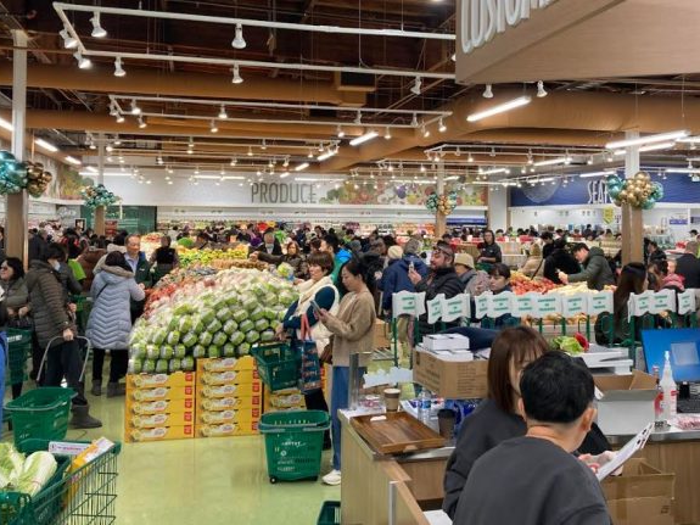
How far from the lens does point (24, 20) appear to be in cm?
889

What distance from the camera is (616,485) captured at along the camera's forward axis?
8.51 feet

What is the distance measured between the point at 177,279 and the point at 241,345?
3.37 metres

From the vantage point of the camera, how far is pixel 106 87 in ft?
34.8

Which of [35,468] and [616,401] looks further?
[616,401]

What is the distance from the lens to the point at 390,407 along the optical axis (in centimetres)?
381

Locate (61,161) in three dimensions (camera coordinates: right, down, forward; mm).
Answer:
(-9831, -3447, 23655)

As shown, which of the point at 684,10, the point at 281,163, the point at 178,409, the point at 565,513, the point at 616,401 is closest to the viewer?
the point at 565,513

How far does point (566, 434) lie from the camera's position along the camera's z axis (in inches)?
67.1

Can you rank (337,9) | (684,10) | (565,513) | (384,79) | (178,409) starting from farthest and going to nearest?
1. (384,79)
2. (337,9)
3. (178,409)
4. (684,10)
5. (565,513)

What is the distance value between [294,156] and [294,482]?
60.9ft

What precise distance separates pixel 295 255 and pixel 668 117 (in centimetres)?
766

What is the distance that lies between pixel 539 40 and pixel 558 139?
14.2 metres

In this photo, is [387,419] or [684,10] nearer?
[684,10]

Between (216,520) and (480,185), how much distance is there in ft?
89.6

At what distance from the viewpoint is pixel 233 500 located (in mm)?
4962

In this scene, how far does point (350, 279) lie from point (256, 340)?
5.75 feet

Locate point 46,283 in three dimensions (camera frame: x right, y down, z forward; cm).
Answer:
(-288, 20, 661)

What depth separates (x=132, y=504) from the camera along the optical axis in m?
4.89

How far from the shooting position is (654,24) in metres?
2.51

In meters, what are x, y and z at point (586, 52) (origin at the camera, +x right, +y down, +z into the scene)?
(0.94, -0.83, 2.68)

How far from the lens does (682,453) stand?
3.45m

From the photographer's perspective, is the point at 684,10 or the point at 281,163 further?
the point at 281,163
